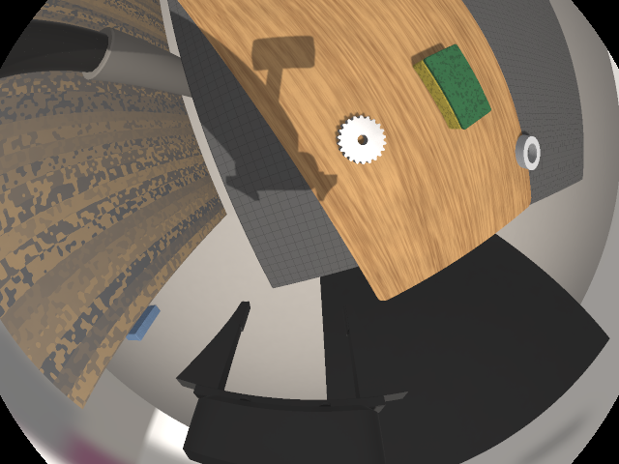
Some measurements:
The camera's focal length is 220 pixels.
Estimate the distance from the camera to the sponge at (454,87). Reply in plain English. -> Its depth is about 162 millimetres.
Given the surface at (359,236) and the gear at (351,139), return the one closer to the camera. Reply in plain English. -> Pretty sure it's the gear at (351,139).
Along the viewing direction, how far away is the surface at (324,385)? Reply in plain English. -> Maybe 1602 millimetres.
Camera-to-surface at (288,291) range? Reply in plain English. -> Roughly 1124 millimetres.
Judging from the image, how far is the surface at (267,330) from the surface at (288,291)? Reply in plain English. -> Around 369 millimetres, point to point.
